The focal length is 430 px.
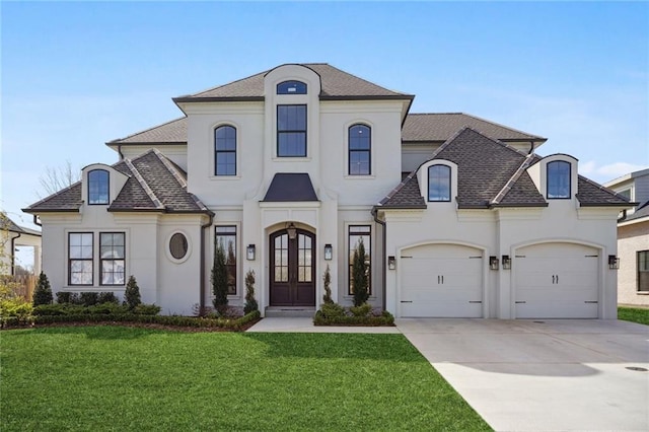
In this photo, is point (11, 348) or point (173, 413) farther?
point (11, 348)

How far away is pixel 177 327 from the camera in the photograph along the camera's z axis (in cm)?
1230

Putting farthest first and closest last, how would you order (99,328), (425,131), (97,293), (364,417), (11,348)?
(425,131) > (97,293) > (99,328) > (11,348) > (364,417)

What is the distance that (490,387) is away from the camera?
691cm

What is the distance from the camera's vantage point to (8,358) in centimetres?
866

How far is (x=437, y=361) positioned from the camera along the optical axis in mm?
8555

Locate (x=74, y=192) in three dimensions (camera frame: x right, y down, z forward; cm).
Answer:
(-878, -84, 1507)

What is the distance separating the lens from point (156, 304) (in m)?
14.6

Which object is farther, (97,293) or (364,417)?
(97,293)

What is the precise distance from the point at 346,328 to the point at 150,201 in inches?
309

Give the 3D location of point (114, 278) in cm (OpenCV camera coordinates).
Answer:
(-714, 212, 1456)

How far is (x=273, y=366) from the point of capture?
802cm

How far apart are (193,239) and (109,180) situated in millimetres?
3473

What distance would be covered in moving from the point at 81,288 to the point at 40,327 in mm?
2329

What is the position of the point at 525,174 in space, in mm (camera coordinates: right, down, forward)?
(6902, -1408, 14719)

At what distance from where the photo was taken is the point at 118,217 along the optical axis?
14.5 metres

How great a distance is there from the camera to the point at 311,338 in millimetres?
10672

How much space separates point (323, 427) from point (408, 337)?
614 centimetres

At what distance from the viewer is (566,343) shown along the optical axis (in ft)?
34.0

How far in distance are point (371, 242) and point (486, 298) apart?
425cm

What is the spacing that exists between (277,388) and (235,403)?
81 centimetres

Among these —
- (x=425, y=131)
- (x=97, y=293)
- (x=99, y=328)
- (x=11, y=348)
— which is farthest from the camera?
(x=425, y=131)

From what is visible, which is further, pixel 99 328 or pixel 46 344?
pixel 99 328
